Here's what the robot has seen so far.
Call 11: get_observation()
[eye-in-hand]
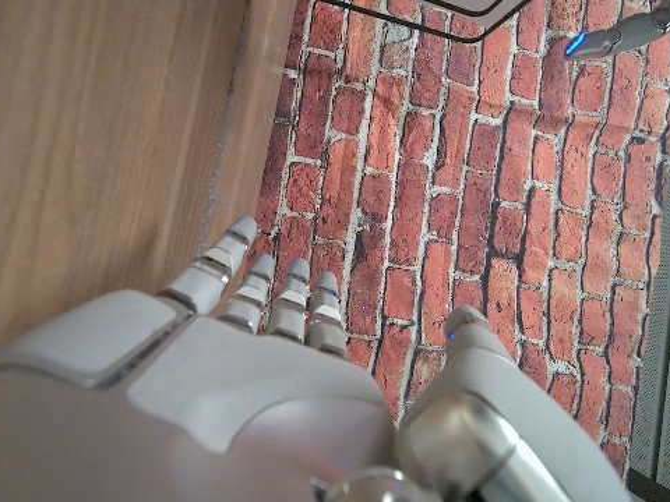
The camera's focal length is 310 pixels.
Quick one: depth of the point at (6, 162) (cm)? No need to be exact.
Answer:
approx. 10 centimetres
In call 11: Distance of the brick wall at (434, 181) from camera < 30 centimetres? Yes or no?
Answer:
no
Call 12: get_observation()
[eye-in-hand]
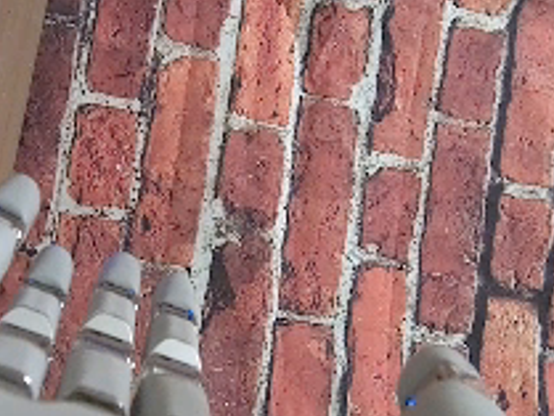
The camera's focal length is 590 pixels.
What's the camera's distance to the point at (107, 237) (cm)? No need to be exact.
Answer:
approx. 51 centimetres
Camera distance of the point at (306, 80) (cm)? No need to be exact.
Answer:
approx. 58 centimetres
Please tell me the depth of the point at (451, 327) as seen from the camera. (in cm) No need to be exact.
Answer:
approx. 59 centimetres
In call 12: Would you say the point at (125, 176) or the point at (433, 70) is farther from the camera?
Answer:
the point at (433, 70)
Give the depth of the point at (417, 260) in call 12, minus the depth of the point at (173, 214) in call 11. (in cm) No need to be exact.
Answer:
37 centimetres
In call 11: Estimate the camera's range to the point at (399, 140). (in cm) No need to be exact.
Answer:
approx. 60 centimetres
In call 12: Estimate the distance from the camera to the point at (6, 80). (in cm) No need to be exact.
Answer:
approx. 41 centimetres
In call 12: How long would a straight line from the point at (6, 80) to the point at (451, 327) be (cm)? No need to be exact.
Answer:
approx. 44 centimetres
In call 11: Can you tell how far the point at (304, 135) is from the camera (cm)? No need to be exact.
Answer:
approx. 58 centimetres
